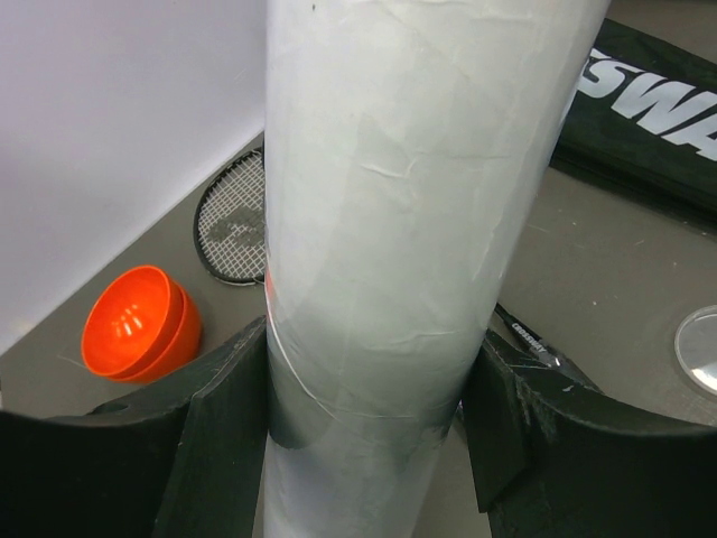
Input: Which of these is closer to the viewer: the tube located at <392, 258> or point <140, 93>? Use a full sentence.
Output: Between the tube located at <392, 258> and point <140, 93>, the one closer to the camera is the tube located at <392, 258>.
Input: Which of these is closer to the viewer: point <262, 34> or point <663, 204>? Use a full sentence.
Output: Between point <262, 34> and point <663, 204>, the one closer to the camera is point <663, 204>.
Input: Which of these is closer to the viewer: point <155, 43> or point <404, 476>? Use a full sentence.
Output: Between point <155, 43> and point <404, 476>, the one closer to the camera is point <404, 476>.
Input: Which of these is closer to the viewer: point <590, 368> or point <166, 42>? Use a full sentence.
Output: Between point <590, 368> and point <166, 42>, the one closer to the camera is point <590, 368>.
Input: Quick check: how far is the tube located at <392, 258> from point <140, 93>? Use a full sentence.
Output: The straight-line distance between the tube located at <392, 258> and point <140, 93> is 0.613 meters.
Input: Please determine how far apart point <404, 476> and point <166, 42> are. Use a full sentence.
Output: Going straight from point <404, 476> to point <166, 42> covers 0.616 meters.
